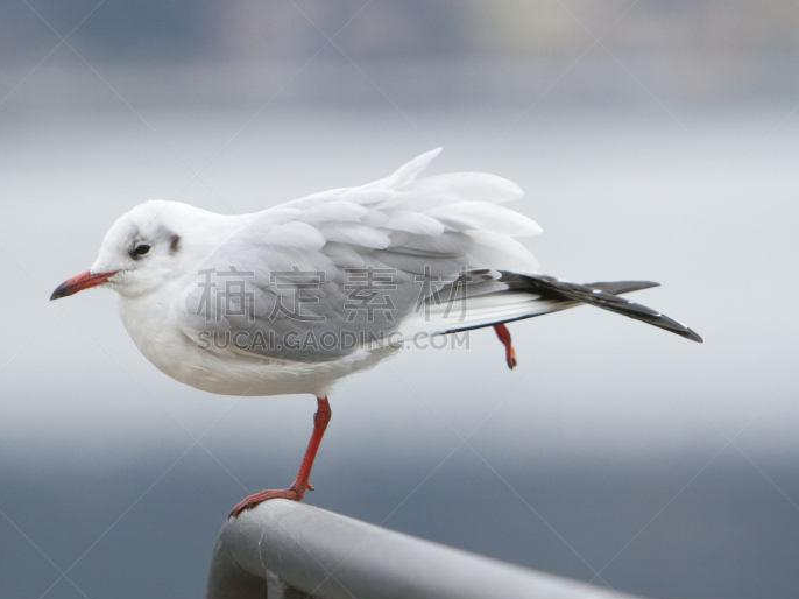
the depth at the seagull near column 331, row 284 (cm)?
80.1
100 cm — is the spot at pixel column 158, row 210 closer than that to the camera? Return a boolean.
true
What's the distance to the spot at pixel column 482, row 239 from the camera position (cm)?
82.2
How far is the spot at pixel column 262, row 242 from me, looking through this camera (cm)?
79.2
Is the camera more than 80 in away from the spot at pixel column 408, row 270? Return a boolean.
false
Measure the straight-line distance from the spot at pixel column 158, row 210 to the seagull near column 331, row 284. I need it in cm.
10.1
